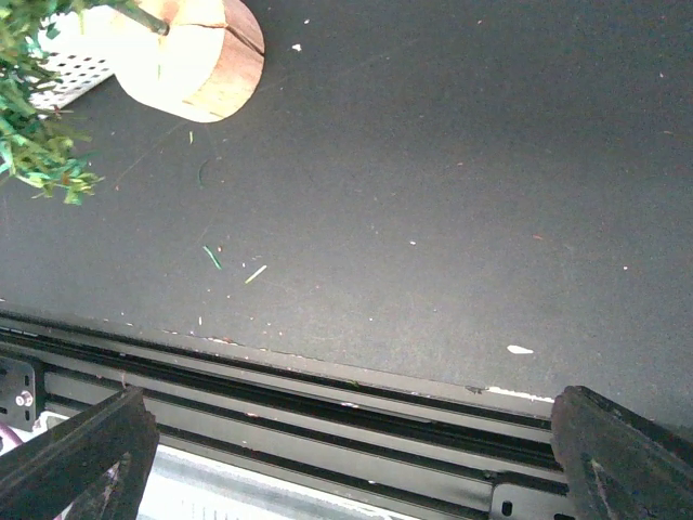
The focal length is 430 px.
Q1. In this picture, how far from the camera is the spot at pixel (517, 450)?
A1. approximately 0.281 m

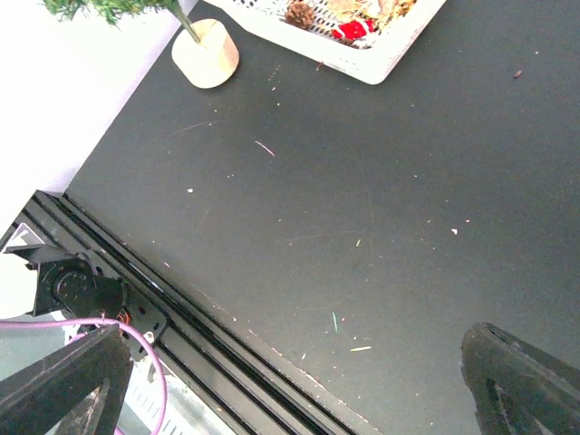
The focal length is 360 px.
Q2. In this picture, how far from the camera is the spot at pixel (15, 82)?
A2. approximately 0.558 m

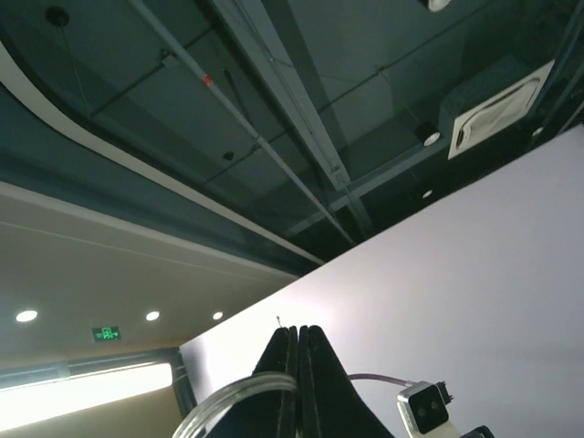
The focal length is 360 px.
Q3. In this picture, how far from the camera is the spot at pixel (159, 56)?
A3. approximately 2.455 m

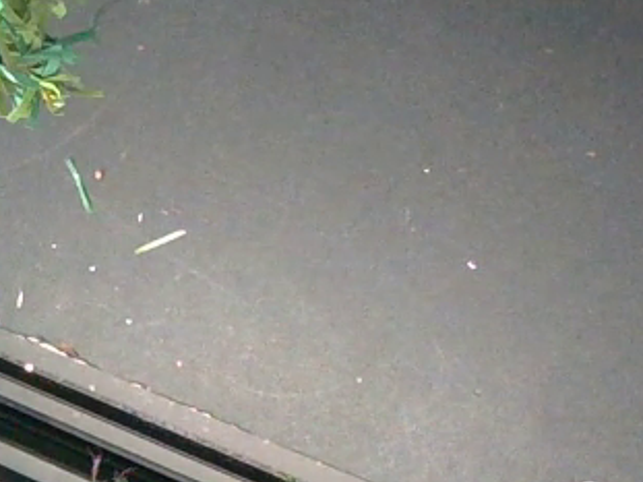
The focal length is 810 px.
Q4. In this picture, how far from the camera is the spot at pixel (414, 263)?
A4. approximately 0.303 m

